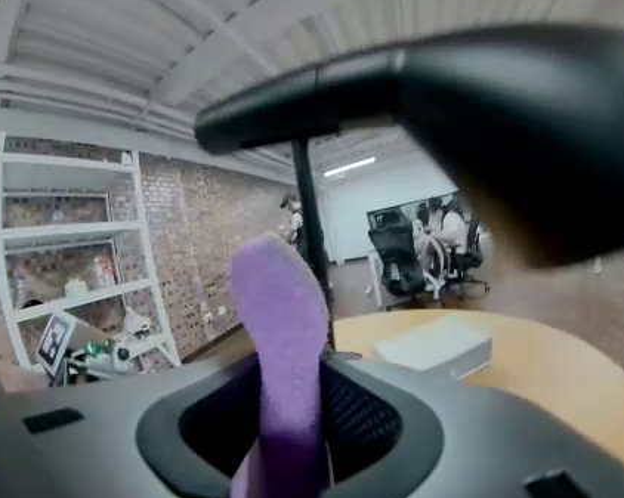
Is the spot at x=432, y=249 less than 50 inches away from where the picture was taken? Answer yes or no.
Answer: No.
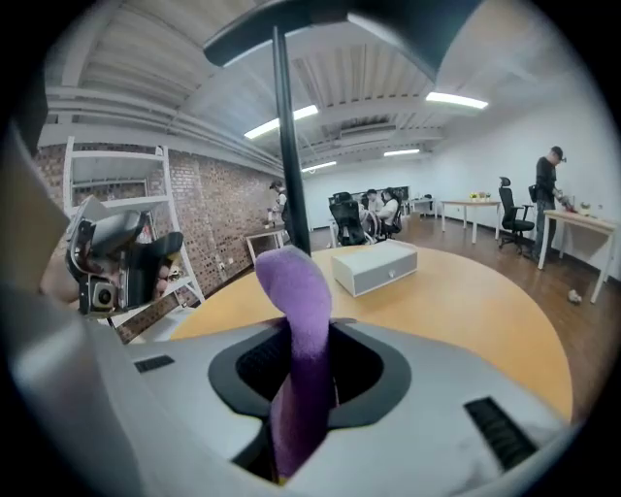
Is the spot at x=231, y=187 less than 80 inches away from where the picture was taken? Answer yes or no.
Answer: No.
